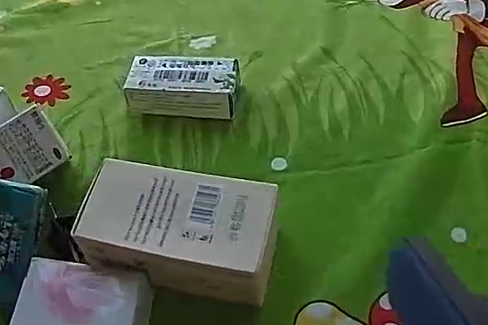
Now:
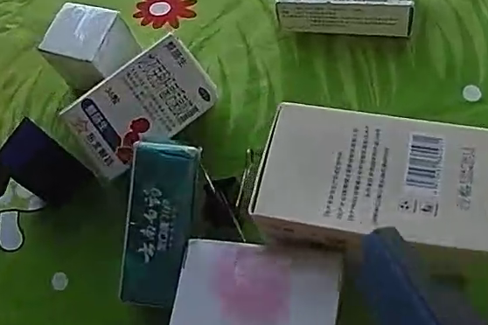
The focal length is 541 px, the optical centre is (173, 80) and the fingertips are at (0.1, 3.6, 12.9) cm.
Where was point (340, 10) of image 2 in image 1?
[174, 96]
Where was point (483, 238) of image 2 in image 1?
[246, 261]
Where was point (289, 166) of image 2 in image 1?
[103, 203]
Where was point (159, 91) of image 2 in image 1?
[23, 147]
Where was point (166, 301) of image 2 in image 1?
[11, 301]
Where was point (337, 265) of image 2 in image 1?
[141, 281]
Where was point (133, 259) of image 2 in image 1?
out of view
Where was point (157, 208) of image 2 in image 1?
[9, 229]
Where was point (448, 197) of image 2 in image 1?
[221, 230]
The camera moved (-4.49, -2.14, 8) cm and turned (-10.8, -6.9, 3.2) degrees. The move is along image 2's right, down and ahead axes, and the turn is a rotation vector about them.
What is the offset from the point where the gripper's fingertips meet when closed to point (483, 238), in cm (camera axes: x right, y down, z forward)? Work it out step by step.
In image 1: (246, 261)
Lens distortion: too large to triangulate
Depth ≈ 16.6 cm
Right of the camera ≈ 11.2 cm
Down from the camera ≈ 5.7 cm
Offset = (right, down, depth) - fingertips = (11.2, 5.7, 16.6) - (0.1, 3.6, 12.9) = (11.1, 2.1, 3.7) cm
Would closing now pinch that exact spot? no
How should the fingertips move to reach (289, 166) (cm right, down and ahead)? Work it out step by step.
In image 1: (103, 203)
Lens distortion: small
Without the rotation = (103, 203) rotated by (10.8, 6.9, -3.2) degrees = (174, 100)
Disparity in x = 174 - 289 = -115 px
Pixels from centre = 174 - 173 = 1 px
Depth = (focal length · move right - pixels from centre · move ahead) / disparity = (541 · (-4.49) - 1 · 8) / (-115) = (-2429.09 - 8) / (-115) = -2437.09 / (-115) = 21.2 cm
Right of the camera ≈ 4.7 cm
Down from the camera ≈ 3.5 cm
Offset = (right, down, depth) - fingertips = (4.7, 3.5, 21.2) - (0.1, 3.6, 12.9) = (4.6, -0.1, 8.3) cm
Would closing now pinch that exact spot? no
